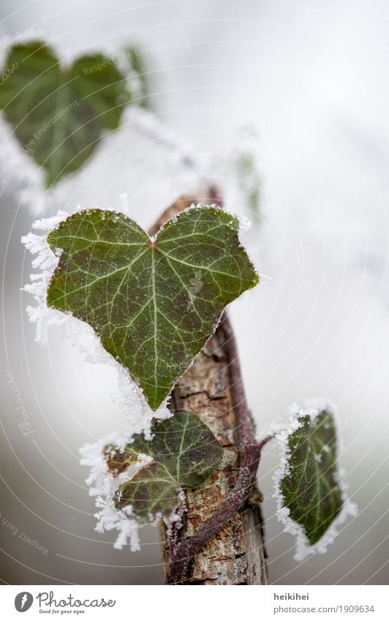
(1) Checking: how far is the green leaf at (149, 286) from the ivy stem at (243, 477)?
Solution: Somewhere around 2.1in.
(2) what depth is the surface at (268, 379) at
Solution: The depth is 7.3in.
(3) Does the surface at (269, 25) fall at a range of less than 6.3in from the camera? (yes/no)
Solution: no
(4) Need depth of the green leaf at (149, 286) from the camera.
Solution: Roughly 5.6in.
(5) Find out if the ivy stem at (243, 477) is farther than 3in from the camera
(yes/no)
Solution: yes
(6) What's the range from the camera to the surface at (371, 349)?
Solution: I'd estimate 7.9in.
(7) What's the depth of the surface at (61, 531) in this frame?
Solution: Roughly 8.0in from the viewpoint.
